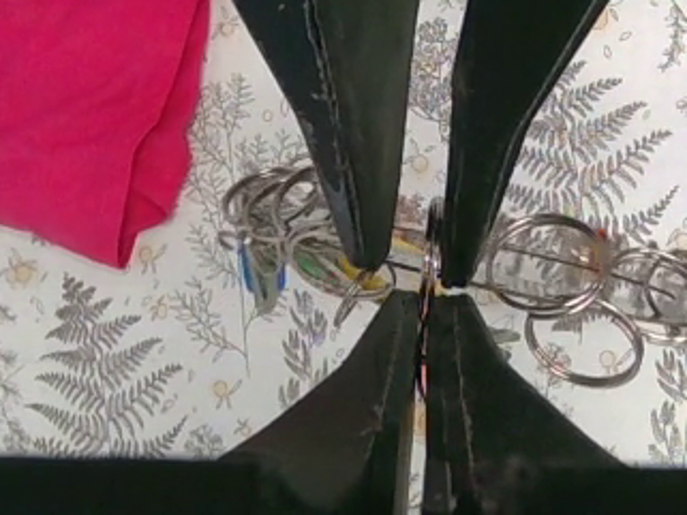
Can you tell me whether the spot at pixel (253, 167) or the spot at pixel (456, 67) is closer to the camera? The spot at pixel (456, 67)
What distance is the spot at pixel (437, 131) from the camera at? ~44.4 cm
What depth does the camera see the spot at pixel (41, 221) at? ~49.5 cm
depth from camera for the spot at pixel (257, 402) ~47.9 cm
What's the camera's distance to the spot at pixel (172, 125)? ~47.3 cm
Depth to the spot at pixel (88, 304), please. ~50.4 cm
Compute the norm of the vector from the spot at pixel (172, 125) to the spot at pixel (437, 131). ~14.8 cm
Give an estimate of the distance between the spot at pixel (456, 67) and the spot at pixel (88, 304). ~43.4 cm
